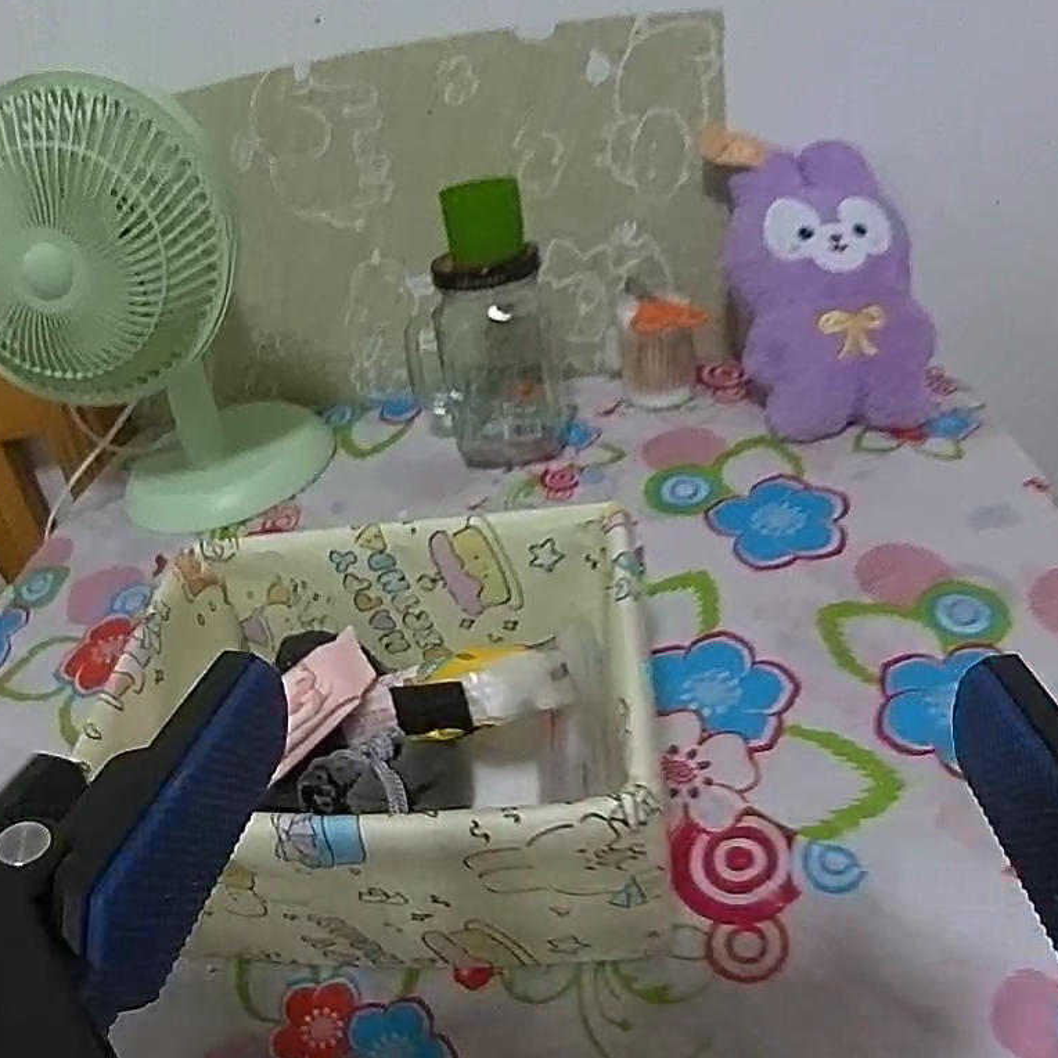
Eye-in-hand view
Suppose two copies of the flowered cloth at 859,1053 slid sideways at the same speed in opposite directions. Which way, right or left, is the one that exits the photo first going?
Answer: right
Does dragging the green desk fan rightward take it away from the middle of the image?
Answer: no
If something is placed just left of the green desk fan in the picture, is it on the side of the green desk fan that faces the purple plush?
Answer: no
